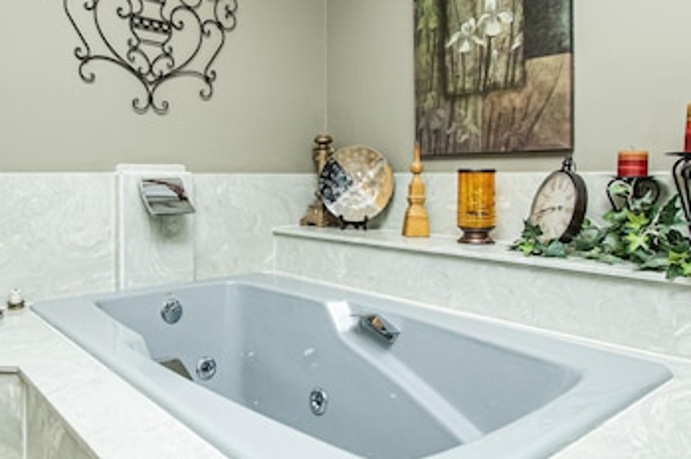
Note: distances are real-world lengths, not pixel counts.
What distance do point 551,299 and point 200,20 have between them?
1.66 metres

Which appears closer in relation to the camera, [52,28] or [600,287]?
[600,287]

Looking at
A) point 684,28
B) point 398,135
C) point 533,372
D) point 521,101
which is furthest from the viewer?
point 398,135

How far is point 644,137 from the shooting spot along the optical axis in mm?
1659

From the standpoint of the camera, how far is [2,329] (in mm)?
1447

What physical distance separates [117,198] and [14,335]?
0.66 m

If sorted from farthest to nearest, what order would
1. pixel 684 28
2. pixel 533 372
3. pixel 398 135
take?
pixel 398 135
pixel 684 28
pixel 533 372

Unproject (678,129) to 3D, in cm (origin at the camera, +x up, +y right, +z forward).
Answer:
(29, 92, 160)

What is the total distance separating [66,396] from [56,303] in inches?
30.1

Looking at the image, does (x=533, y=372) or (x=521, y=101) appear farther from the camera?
(x=521, y=101)

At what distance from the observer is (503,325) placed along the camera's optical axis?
5.22 ft

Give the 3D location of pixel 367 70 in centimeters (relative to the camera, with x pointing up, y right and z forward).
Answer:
(72, 9, 242)

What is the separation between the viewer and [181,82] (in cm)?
209

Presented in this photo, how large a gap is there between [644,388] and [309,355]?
0.96 metres

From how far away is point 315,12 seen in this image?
2540 millimetres

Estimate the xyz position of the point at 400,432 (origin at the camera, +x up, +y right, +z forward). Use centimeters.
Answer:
(-53, 14, 151)

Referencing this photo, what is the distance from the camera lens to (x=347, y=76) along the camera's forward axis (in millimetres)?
2503

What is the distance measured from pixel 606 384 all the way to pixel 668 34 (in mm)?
1050

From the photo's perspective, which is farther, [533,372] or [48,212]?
[48,212]

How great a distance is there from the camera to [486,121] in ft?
6.48

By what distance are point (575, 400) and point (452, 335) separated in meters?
0.45

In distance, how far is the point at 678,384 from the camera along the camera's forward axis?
1.19m

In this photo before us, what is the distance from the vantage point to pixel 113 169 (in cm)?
194
